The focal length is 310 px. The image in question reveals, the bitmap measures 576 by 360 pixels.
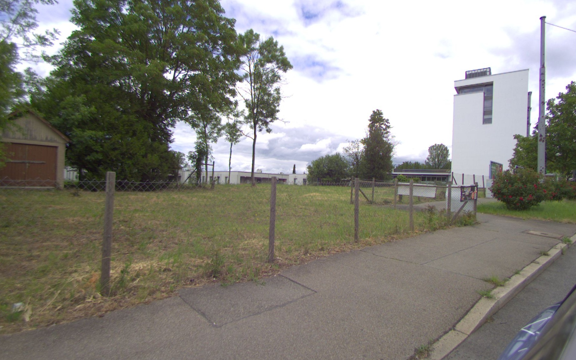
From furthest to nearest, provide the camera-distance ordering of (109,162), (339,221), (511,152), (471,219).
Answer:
(511,152) → (109,162) → (471,219) → (339,221)

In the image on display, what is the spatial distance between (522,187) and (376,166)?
4149 cm

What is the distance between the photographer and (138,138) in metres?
17.6

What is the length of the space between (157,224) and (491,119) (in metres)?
78.0

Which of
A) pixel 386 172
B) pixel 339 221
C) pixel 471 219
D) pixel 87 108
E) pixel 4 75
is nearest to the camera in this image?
pixel 4 75

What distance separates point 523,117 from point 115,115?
74.1 metres

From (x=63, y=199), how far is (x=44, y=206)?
231cm

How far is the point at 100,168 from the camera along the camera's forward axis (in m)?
16.3

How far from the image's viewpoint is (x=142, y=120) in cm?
1882

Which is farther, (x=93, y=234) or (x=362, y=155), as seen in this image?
(x=362, y=155)

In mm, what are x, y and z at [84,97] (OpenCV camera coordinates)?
(-10813, -4205, 16138)

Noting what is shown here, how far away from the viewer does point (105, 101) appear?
55.9 ft

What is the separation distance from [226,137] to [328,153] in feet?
70.8

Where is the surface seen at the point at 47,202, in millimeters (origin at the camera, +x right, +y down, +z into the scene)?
(-7955, 710, 10062)

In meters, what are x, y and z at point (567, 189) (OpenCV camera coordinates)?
(17.47, 0.57, 19.22)

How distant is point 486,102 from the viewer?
67.6 metres

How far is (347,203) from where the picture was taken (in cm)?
1303

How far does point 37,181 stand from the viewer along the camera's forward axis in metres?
14.8

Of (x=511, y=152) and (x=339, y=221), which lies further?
(x=511, y=152)

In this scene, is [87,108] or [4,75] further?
[87,108]

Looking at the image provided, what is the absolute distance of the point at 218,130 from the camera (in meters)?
34.5

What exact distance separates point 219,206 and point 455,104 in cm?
7379

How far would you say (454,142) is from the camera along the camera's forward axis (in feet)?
231
